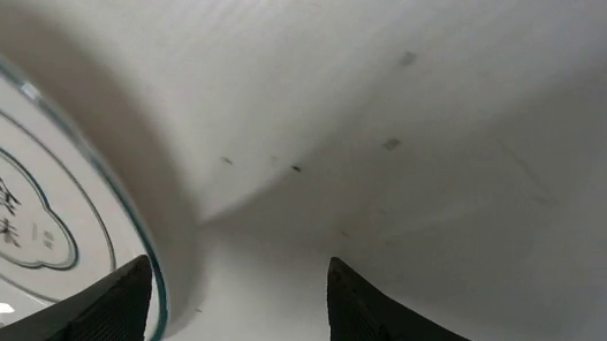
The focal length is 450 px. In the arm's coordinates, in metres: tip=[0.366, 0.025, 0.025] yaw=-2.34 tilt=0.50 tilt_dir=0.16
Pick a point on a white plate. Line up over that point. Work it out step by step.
White plate: pixel (9, 211)
Going straight down, the gripper lands at: (255, 246)
Gap right in the image ≈ -0.123 m
Gap up in the image ≈ -0.018 m, after correcting for the viewing angle (in raw pixels, the point is above the landing spot)
Image right, in the arm's axes = (cos(yaw), sin(yaw)) = (cos(-2.34), sin(-2.34)) = (-0.696, -0.718)
Image up, in the arm's axes = (-sin(yaw), cos(yaw)) = (0.718, -0.696)
Move = gap right × image right + gap up × image up = -0.123 × (-0.696, -0.718) + (-0.018) × (0.718, -0.696) = (0.073, 0.101) m
Target = tip + move = (0.366, 0.025) + (0.073, 0.101) = (0.439, 0.126) m
Distance to move = √(0.073² + 0.101²) = 0.125 m
Already lined up (within 0.02 m)? 0.125 ≥ 0.02, so no
